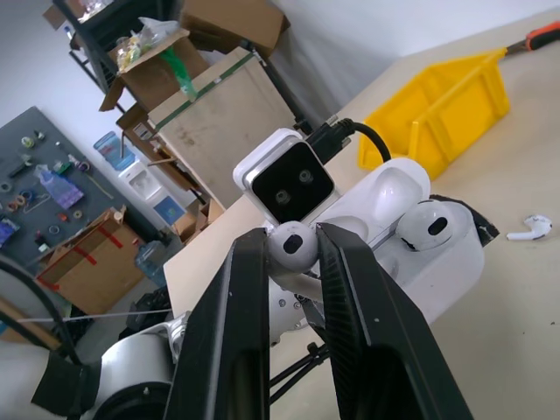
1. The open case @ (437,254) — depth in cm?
11.9
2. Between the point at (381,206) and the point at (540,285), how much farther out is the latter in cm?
10.3
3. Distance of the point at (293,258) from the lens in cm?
10.0
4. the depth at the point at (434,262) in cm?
12.1
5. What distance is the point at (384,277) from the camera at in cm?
7.1
